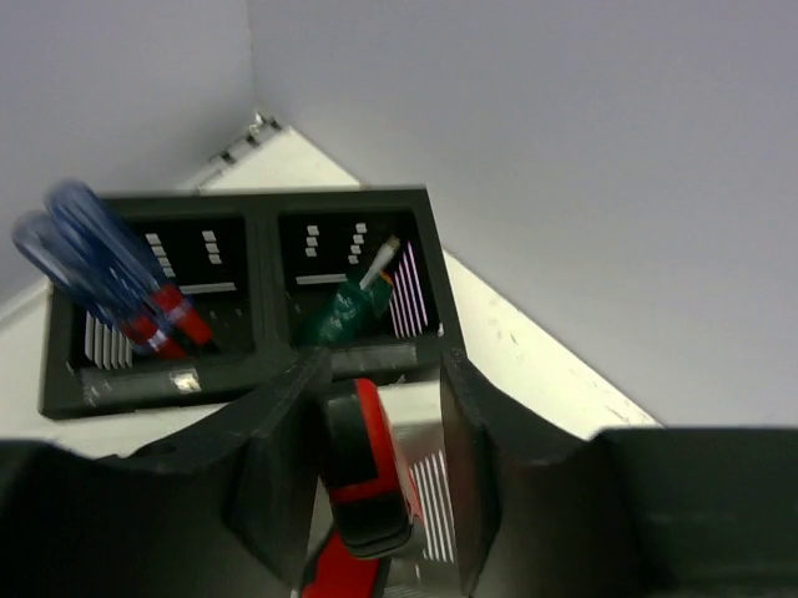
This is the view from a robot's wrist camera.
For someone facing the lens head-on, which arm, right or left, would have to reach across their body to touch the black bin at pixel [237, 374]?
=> Left
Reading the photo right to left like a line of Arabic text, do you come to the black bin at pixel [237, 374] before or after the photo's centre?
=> After
